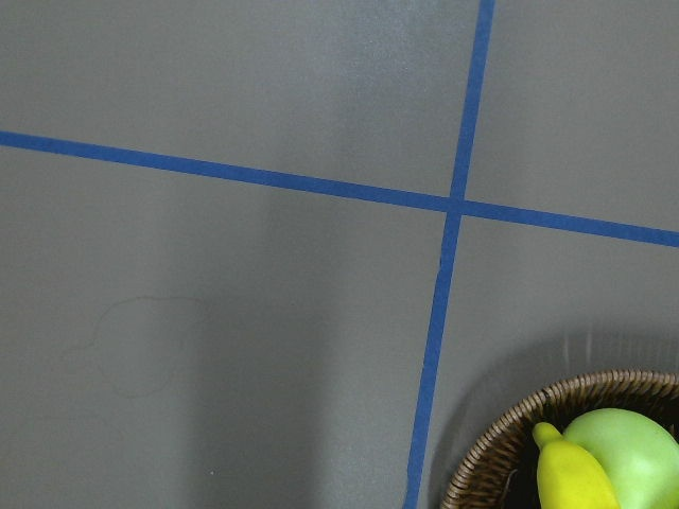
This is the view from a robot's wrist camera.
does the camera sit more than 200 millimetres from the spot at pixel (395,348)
yes
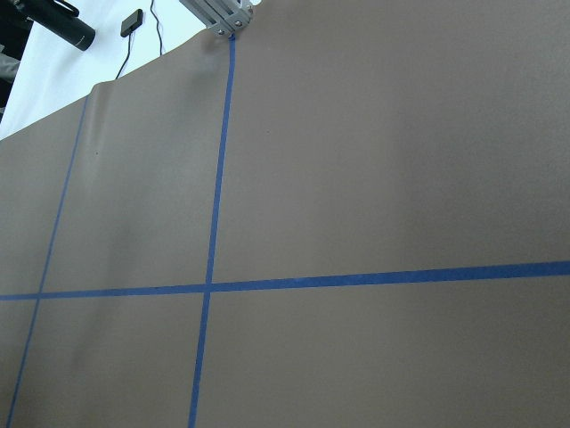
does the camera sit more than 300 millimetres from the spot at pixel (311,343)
yes
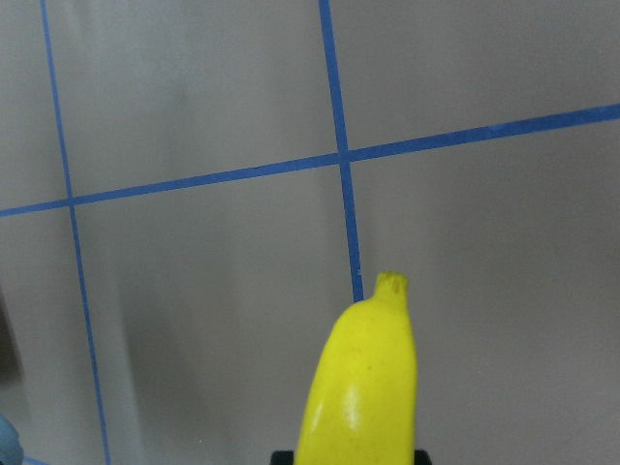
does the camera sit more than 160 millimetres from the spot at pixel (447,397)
yes
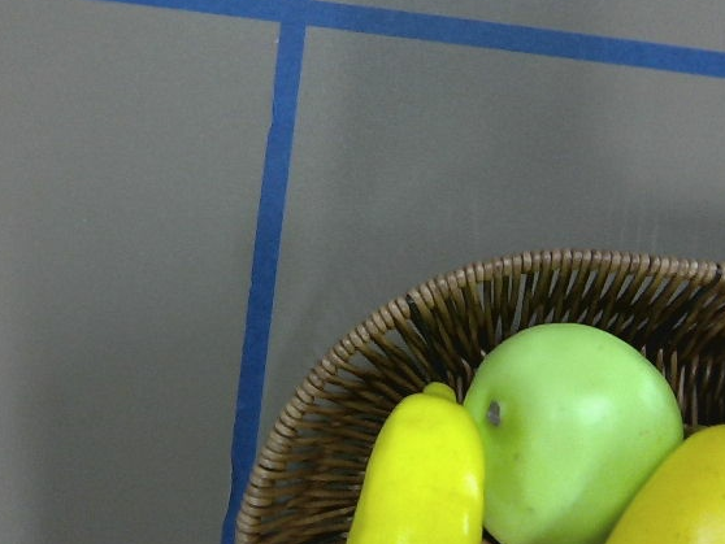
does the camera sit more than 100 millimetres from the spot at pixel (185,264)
yes
